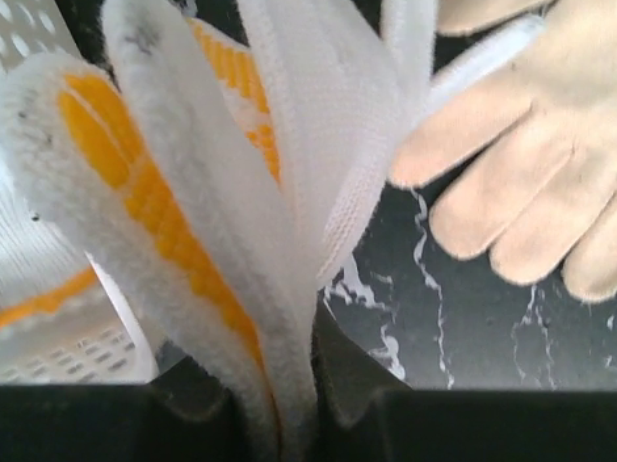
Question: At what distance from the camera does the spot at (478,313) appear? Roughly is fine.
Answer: 25 cm

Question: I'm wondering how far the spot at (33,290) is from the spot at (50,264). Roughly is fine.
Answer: 2 cm

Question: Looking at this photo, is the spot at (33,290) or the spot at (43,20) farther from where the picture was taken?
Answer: the spot at (33,290)

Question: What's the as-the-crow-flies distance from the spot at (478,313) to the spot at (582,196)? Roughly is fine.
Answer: 7 cm

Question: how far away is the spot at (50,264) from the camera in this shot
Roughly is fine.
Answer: 23 cm

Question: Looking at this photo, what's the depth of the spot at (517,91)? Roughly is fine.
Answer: 22 cm

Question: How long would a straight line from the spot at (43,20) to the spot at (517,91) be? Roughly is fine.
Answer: 20 cm

